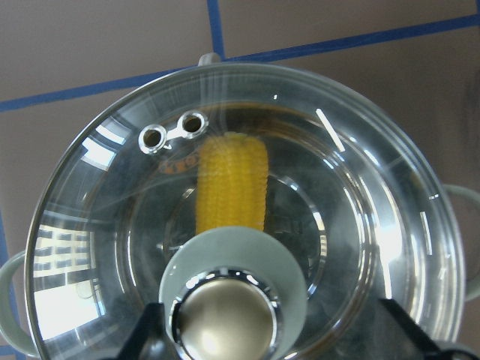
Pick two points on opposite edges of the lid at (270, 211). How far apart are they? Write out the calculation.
Actual size: about 22.6 cm
Edges: (37, 211), (450, 211)
Size in the image = 450 - 37 = 413 px
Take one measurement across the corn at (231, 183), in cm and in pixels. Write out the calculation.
Actual size: about 4.7 cm
Edges: (198, 182), (266, 186)
Size in the image = sqrt((266 - 198)^2 + (186 - 182)^2) = 68 px
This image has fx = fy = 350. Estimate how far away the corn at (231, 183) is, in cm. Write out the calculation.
Distance = focal length * actual size / size in the image = 350 * 4.7 / 68 = 24.2 cm
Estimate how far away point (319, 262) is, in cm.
27.2
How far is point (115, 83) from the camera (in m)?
0.325
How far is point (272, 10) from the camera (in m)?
0.316
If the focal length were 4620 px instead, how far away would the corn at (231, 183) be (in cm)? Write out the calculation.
Distance = focal length * actual size / size in the image = 4620 * 4.7 / 68 = 319.3 cm
